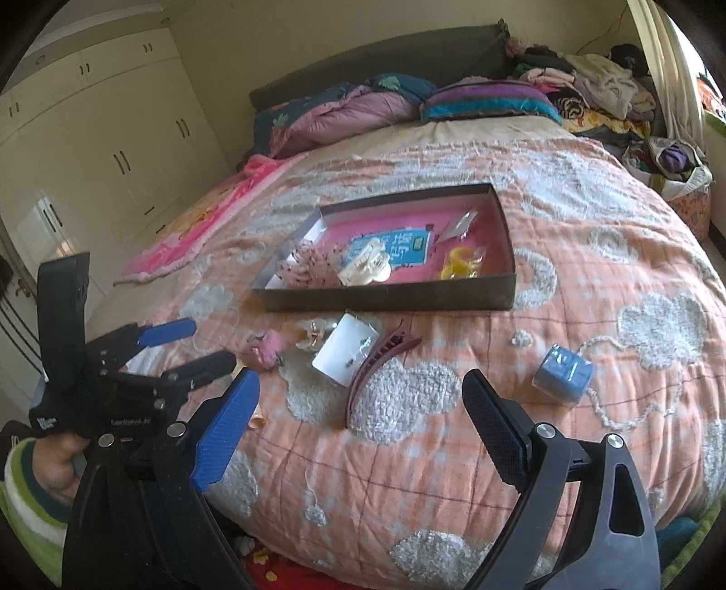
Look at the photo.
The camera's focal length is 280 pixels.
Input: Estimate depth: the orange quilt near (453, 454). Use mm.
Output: 168 mm
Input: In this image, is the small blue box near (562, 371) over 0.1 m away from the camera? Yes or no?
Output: yes
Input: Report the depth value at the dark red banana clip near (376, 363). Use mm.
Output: 237 mm
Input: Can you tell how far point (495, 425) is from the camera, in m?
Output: 0.082 m
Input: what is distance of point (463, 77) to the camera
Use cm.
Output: 136.2 cm
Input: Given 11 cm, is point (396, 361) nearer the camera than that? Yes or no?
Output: no
